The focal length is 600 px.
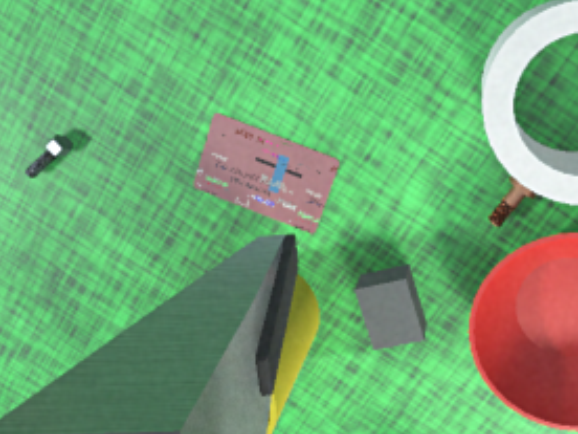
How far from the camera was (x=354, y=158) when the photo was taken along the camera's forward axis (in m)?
0.38

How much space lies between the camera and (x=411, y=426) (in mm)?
436

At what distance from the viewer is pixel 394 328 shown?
389 millimetres

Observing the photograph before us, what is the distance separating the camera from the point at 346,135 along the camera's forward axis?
1.221ft

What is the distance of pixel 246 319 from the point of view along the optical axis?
0.08 meters

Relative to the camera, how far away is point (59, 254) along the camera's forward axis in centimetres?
46.4

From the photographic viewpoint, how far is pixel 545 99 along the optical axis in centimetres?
32.8

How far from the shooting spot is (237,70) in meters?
0.38

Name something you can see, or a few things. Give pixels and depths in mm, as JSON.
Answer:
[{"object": "bolt", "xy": [509, 202], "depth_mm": 343}, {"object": "bowl", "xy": [562, 338], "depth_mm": 376}, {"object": "card", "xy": [264, 172], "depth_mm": 396}, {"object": "block", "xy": [390, 307], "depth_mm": 384}]
